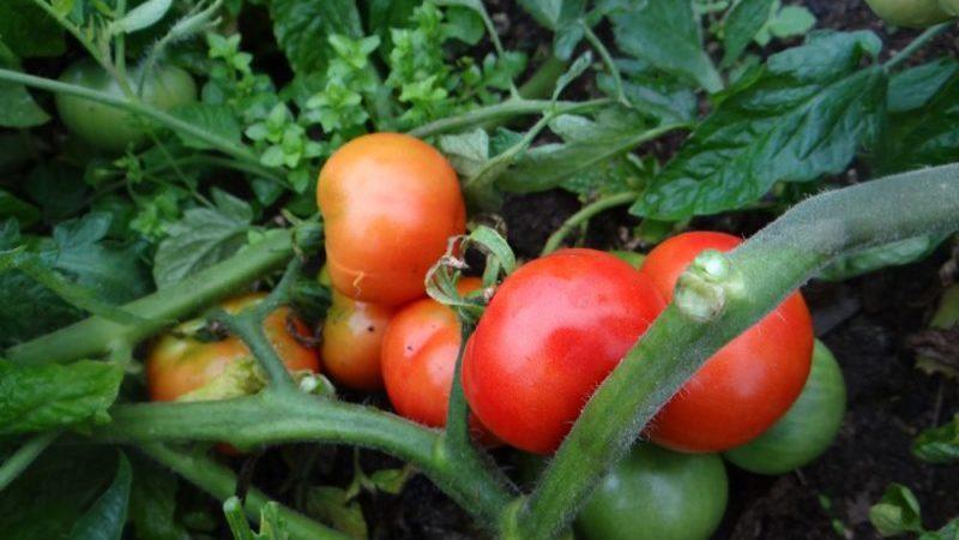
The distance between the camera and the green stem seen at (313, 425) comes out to 57.2 centimetres.
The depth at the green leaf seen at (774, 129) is 60.8 centimetres.
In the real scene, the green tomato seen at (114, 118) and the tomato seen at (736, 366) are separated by 29.5 centimetres, point to point.
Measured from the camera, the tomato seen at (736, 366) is 53.8 centimetres away.
